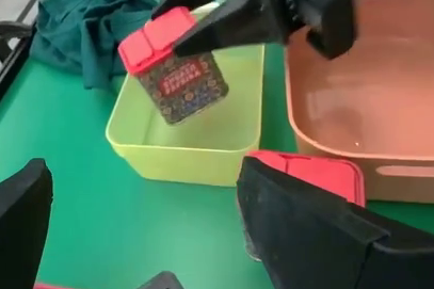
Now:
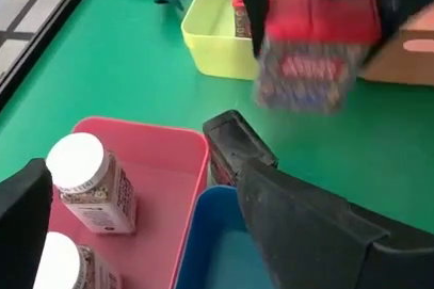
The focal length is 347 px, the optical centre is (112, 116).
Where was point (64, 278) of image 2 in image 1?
out of view
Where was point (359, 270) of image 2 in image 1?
on the gripper
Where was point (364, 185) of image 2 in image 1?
out of view
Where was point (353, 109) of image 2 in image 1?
hidden
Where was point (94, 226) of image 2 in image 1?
out of view
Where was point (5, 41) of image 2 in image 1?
out of view
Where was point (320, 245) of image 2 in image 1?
on the gripper
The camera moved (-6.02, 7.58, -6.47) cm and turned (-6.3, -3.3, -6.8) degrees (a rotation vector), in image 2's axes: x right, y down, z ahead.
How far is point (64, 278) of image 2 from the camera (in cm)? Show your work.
Match in image 1: out of view, so can't triangulate
Depth ≈ 20.1 cm
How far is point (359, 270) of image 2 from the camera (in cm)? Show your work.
Match in image 1: it moves with the camera, so can't triangulate
Depth ≈ 6.0 cm
